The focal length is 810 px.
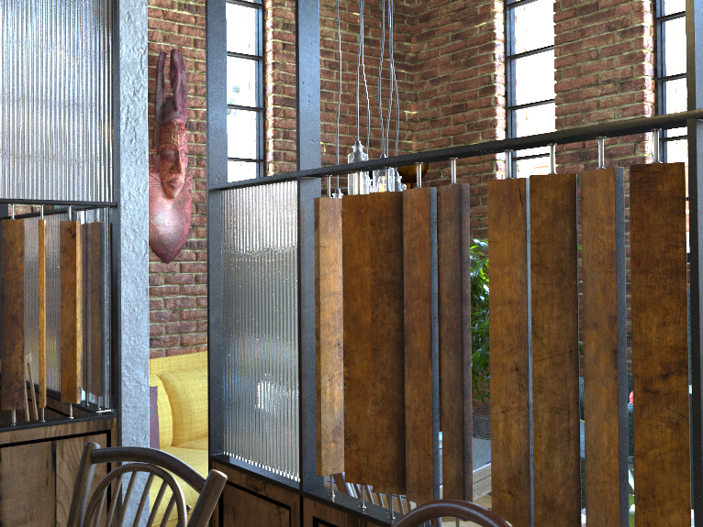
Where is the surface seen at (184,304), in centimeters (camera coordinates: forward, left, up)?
(435, 91, -23)

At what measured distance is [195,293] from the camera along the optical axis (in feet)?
14.4

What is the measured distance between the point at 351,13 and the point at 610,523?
14.9 feet

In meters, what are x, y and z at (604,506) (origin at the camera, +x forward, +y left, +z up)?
(1.07, -0.31, -0.30)

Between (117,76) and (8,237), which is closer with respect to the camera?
(8,237)

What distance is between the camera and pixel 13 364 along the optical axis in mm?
2031

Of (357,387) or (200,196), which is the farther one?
(200,196)

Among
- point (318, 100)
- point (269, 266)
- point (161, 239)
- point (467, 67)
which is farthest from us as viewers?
point (467, 67)

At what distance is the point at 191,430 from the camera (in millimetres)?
3902

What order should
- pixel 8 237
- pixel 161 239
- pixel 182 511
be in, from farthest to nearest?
pixel 161 239, pixel 8 237, pixel 182 511

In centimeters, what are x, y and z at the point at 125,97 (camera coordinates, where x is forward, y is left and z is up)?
(250, 72, 53)

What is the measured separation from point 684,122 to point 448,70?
4.41 metres

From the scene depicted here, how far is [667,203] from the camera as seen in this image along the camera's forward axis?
1010 mm

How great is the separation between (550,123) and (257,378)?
3615mm

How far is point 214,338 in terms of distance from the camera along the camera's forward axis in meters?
1.77

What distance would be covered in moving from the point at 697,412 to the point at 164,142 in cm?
356

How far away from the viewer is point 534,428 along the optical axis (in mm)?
1128

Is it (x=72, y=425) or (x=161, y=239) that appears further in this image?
(x=161, y=239)

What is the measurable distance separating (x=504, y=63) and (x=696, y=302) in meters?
4.31

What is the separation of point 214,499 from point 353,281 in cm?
43

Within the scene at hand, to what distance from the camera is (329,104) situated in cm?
502

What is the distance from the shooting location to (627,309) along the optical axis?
438 centimetres

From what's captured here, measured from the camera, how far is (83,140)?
2.16 meters
